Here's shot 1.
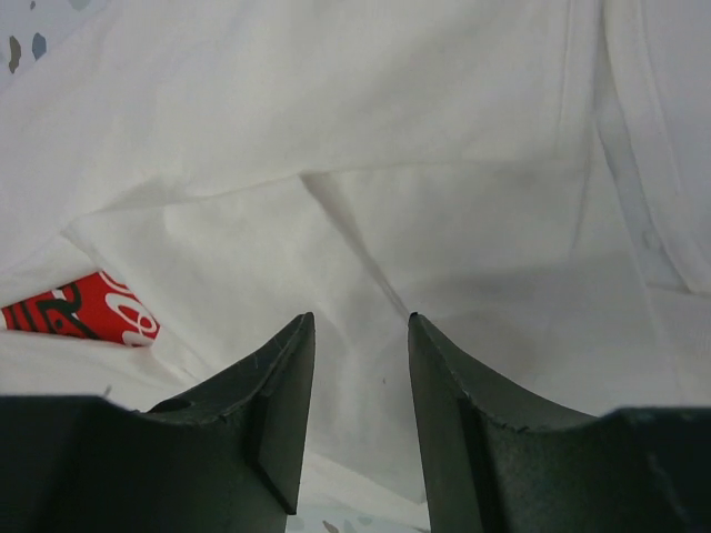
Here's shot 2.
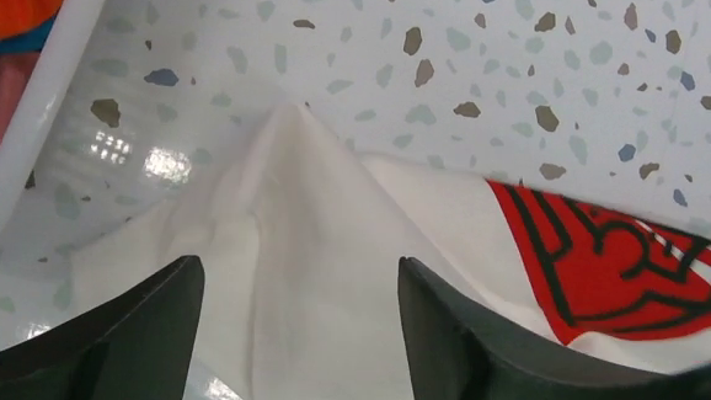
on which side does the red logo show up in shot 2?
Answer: right
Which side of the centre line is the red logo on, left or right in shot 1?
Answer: left
